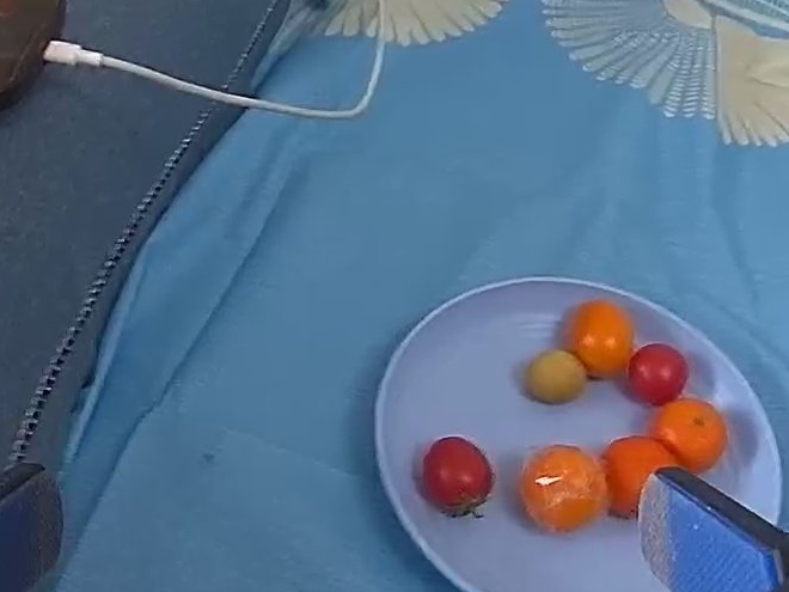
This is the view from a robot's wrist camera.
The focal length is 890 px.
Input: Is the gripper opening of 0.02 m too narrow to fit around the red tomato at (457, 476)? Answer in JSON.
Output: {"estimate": true}
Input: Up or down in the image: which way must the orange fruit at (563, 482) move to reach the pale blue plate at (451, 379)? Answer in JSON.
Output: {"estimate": "up"}
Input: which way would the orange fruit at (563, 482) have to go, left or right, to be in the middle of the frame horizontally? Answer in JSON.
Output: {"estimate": "left"}
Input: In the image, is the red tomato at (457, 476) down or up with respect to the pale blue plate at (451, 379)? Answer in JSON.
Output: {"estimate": "down"}
